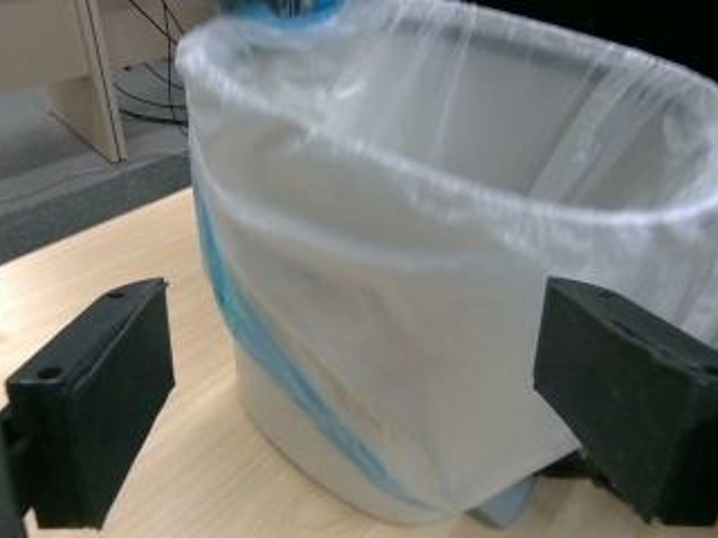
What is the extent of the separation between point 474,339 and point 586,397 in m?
0.08

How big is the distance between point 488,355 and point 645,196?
0.13 metres

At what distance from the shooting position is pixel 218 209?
0.619ft

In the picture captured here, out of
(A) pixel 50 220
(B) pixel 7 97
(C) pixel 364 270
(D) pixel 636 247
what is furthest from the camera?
(B) pixel 7 97

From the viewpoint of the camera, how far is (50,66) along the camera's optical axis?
1366 mm

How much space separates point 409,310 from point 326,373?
0.227 ft

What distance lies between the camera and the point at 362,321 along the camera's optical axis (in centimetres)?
17.9

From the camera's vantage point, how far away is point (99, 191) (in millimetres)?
1560

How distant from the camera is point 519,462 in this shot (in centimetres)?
20.9

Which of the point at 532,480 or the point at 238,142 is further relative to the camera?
the point at 532,480

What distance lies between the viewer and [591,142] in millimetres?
259

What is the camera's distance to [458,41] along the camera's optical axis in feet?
0.95

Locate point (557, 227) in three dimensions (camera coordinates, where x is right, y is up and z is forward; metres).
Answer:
(0.050, 0.011, 0.129)

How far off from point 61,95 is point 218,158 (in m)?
1.95

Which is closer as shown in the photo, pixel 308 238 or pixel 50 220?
pixel 308 238

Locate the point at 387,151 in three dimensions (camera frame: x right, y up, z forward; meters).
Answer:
(0.018, 0.077, 0.323)

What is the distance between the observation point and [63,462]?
0.200 ft
